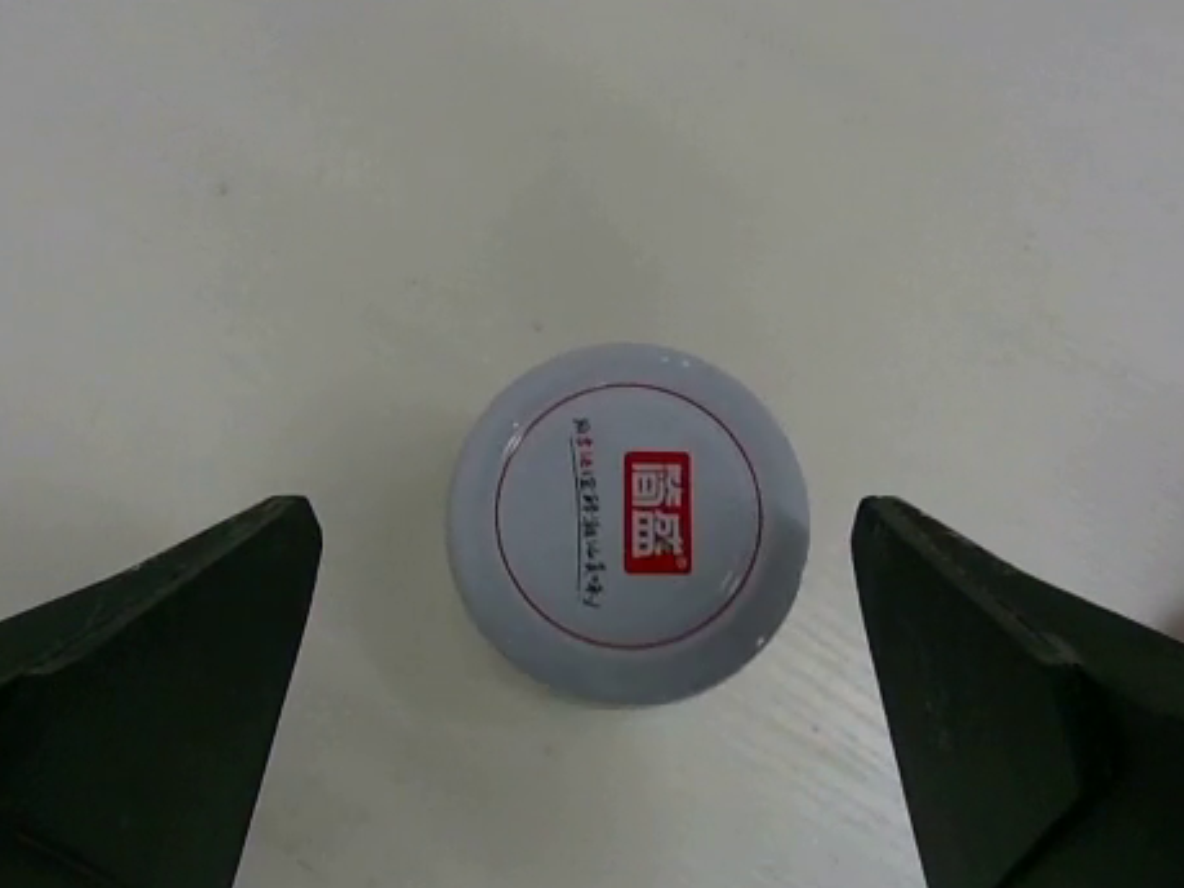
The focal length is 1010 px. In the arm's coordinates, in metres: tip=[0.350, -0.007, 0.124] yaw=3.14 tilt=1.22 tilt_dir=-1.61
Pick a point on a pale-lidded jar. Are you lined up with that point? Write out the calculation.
Pale-lidded jar: pixel (628, 520)
Spot straight below the gripper: (573, 544)
Error right in the image ≈ 0.009 m
Error up in the image ≈ 0.004 m
Image right, in the arm's axes = (cos(yaw), sin(yaw)) = (cos(3.14), sin(3.14)) = (-1.000, 0.002)
Image up, in the arm's axes = (-sin(yaw), cos(yaw)) = (-0.002, -1.000)
Move = error right × image right + error up × image up = 0.009 × (-1.000, 0.002) + 0.004 × (-0.002, -1.000) = (-0.009, -0.004) m
Goal = tip + move = (0.350, -0.007) + (-0.009, -0.004) = (0.341, -0.011) m
Distance to move = √((-0.009)² + (-0.004)²) = 0.010 m
Lined up (within 0.02 m)? 0.010 < 0.02, so yes
